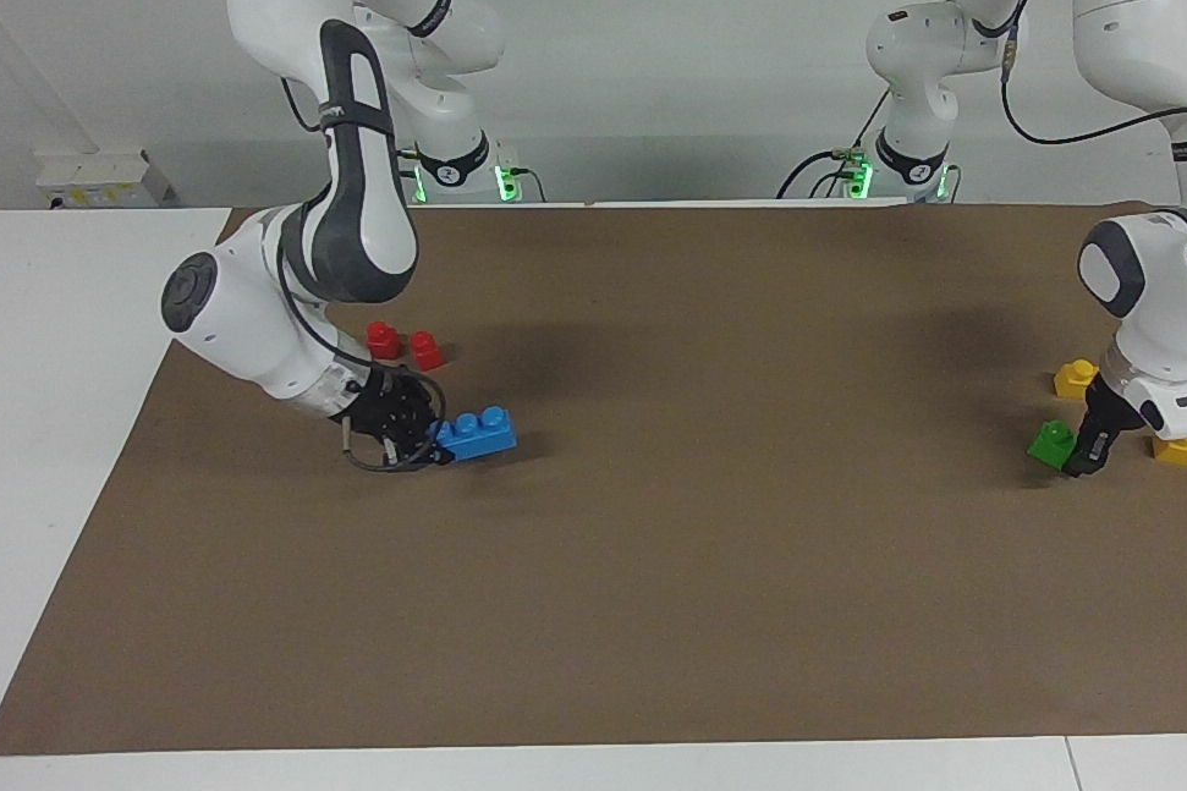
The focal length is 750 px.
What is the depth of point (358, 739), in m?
0.78
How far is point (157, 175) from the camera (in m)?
1.90
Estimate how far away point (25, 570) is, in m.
0.87
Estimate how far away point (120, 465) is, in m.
0.95
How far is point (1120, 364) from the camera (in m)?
0.80
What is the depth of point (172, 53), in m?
1.66
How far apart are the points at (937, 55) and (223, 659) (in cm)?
122.0
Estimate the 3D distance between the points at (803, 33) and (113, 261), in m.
1.39
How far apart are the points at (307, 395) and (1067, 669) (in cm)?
84.6
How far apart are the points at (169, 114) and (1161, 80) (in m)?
2.01
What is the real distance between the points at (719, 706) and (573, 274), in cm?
64.4
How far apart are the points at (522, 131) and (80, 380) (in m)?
1.12
